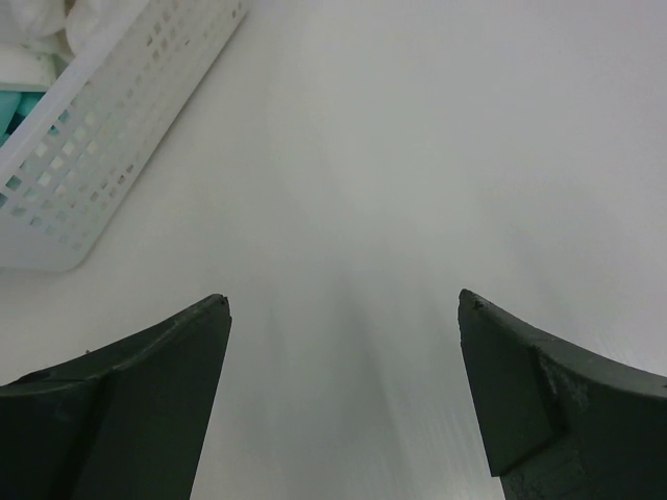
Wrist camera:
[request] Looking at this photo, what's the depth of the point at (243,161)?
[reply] It's 29.1 cm away.
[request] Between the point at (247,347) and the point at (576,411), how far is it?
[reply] Just about 19.1 cm.
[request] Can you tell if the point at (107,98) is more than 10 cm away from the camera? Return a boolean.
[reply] true
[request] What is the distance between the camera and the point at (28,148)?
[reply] Depth: 19.3 cm.
